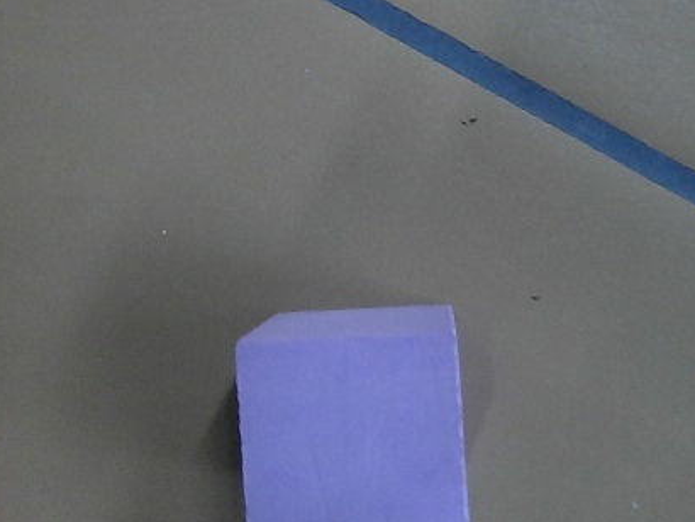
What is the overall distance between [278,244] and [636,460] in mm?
144

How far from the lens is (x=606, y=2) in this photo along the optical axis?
0.258m

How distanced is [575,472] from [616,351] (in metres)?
0.044

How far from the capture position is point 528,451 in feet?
0.882

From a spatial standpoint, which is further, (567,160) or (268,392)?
(567,160)

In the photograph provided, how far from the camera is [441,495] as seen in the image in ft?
0.696

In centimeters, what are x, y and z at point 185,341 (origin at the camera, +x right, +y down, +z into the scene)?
(-5.6, 2.8, 27.8)

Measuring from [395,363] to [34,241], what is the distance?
144 mm

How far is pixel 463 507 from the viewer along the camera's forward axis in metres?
0.212

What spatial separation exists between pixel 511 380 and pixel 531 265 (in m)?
0.040

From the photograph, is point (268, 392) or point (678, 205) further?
point (678, 205)

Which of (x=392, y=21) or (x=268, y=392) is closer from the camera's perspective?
(x=268, y=392)

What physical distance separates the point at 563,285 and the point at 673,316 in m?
0.039

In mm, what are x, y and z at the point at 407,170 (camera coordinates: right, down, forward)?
(21, -31, 268)

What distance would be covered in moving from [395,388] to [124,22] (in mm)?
160

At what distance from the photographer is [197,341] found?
278mm

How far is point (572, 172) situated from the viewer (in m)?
0.262

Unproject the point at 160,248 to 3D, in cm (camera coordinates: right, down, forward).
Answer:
(-6.4, -0.5, 27.8)

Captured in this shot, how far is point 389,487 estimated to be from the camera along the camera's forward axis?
0.700 ft

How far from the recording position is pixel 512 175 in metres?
0.264

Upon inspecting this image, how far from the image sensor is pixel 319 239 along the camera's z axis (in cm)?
27.2
